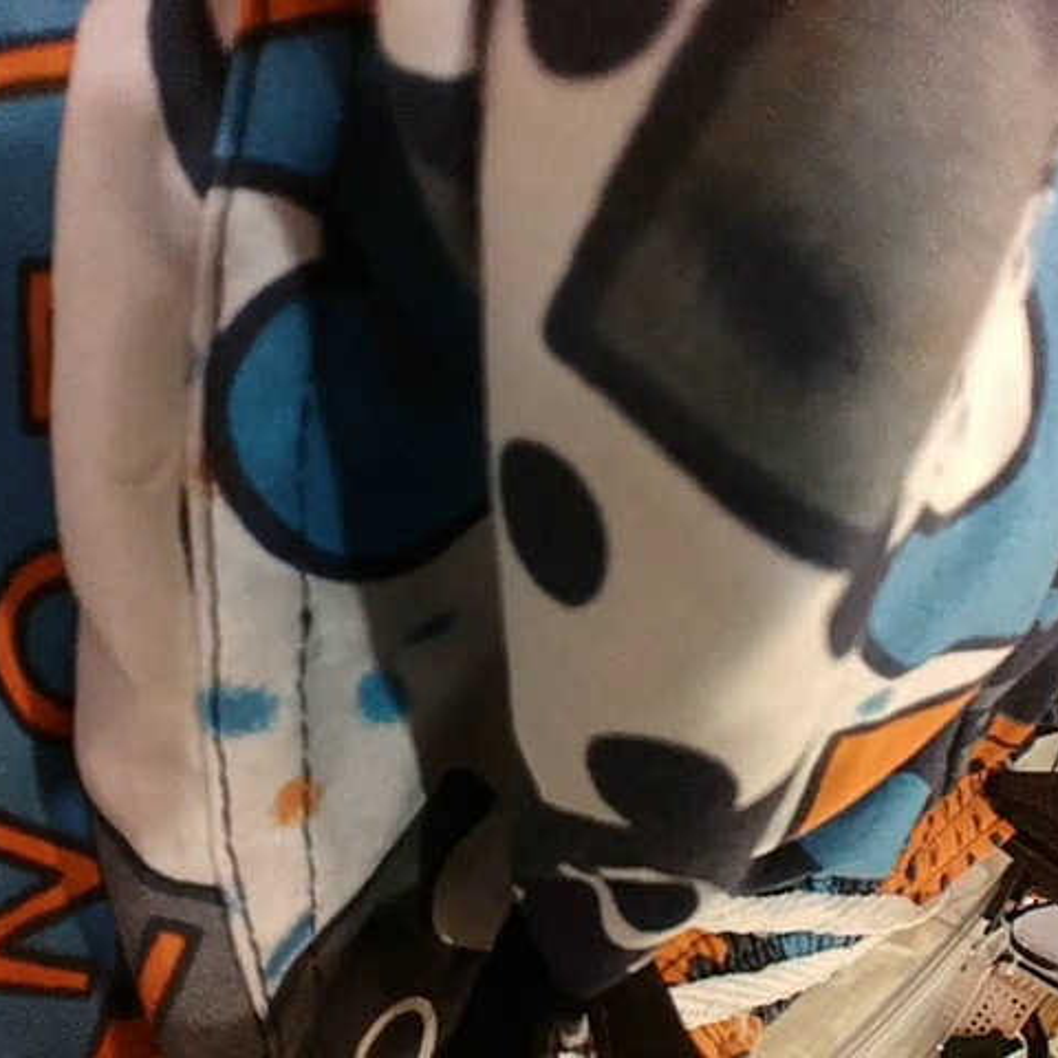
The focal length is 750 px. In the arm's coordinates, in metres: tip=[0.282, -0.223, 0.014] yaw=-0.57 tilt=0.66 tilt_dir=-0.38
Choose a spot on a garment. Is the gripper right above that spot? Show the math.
Garment: at (596, 430)
Where the gripper would land: (545, 883)
Offset right in the picture ≈ -0.014 m, after correcting for the viewing angle (in raw pixels, the point is right of the landing spot)
Offset up in the picture ≈ 0.070 m
Picture right, in the arm's axes = (cos(yaw), sin(yaw)) = (cos(-0.57), sin(-0.57)) = (0.842, -0.540)
Picture up, in the arm's axes = (-sin(yaw), cos(yaw)) = (0.540, 0.842)
Move = offset right × picture right + offset up × picture up = -0.014 × (0.842, -0.540) + 0.070 × (0.540, 0.842) = (0.026, 0.067) m
Goal = tip + move = (0.282, -0.223) + (0.026, 0.067) = (0.308, -0.156) m
Distance to move = √(0.026² + 0.067²) = 0.072 m
Lined up (within 0.02 m)? 0.072 ≥ 0.02, so no
